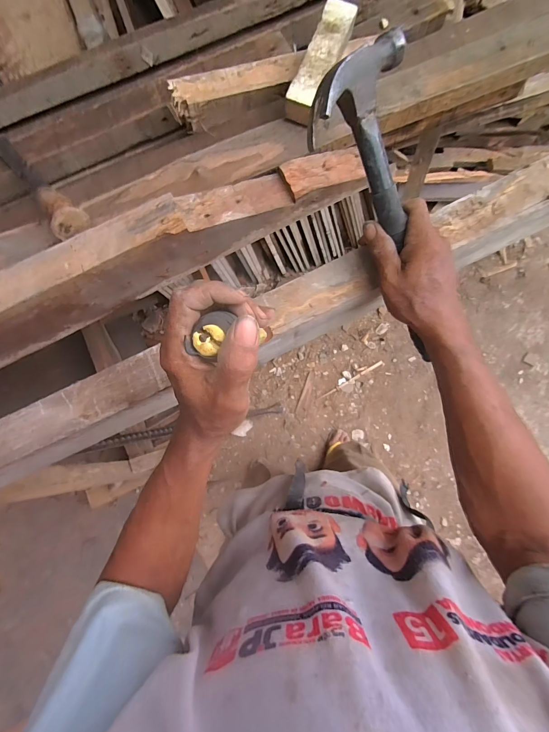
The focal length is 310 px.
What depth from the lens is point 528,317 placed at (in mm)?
1352

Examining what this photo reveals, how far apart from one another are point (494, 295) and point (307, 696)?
5.272 feet

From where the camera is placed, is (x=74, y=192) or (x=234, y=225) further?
(x=74, y=192)

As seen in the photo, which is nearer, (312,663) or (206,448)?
(312,663)

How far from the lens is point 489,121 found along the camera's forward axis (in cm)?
101.3

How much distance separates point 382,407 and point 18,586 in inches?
61.67

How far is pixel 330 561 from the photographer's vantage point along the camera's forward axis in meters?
0.300

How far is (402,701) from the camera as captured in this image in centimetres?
16.6

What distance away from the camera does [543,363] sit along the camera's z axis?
1.309 meters

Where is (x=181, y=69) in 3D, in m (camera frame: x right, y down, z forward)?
(-0.148, -0.470, 0.498)

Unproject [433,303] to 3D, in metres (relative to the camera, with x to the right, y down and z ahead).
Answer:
(0.162, -0.063, 0.321)

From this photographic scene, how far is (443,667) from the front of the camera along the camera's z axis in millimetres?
185

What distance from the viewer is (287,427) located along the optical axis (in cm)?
130.1

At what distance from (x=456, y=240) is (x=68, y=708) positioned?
0.538m

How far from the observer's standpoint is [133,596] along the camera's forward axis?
28.3cm

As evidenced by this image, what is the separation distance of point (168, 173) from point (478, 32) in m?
0.505

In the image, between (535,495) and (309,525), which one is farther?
(309,525)

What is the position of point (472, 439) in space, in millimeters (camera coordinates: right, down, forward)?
(203, 76, 322)

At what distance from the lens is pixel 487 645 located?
0.698ft

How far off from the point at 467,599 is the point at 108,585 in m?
0.311

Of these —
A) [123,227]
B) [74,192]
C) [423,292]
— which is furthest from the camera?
[74,192]

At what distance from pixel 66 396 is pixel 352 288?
0.369 metres

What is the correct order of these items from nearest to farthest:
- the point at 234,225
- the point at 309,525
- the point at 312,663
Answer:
the point at 312,663 < the point at 309,525 < the point at 234,225
